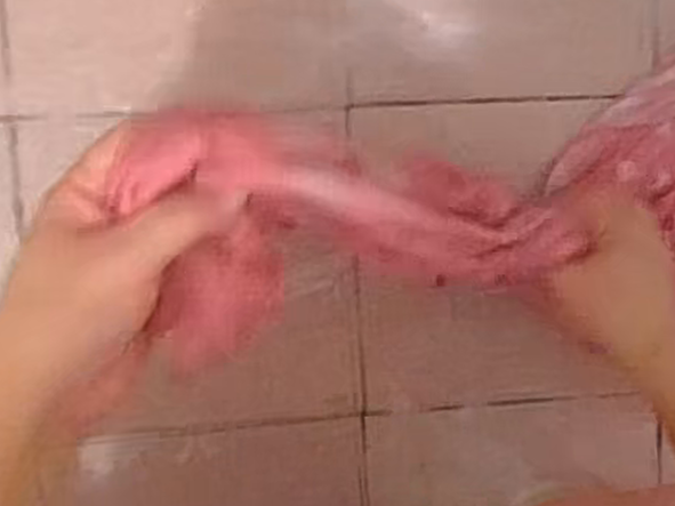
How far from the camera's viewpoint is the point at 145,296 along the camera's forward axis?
0.356 metres

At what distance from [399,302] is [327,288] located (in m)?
0.047

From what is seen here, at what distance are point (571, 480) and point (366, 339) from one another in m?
0.163

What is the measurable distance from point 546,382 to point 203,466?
0.234 m

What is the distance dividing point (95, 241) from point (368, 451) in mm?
305

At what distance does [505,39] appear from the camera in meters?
0.548

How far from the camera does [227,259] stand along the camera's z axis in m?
0.371

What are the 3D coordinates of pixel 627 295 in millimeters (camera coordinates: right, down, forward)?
(157, 23, 459)

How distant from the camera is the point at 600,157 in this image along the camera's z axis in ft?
1.775

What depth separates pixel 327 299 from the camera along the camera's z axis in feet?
1.903

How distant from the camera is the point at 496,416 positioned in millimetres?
576

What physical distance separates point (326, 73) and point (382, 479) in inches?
10.63

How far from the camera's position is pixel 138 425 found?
0.602 m

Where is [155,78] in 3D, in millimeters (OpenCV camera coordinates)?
(-110, -109, 569)

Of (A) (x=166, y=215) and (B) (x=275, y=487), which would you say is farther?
(B) (x=275, y=487)

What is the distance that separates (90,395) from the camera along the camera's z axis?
1.160 feet

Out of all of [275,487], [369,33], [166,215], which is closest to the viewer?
[166,215]

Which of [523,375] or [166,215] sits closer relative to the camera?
[166,215]

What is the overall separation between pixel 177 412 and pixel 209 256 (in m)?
0.262

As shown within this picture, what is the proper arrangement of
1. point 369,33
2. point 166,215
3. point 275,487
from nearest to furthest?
point 166,215 < point 369,33 < point 275,487

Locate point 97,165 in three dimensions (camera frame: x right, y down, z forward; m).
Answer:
(-0.091, -0.035, 0.364)

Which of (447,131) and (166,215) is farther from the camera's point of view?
(447,131)

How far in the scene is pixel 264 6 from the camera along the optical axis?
55.9 centimetres
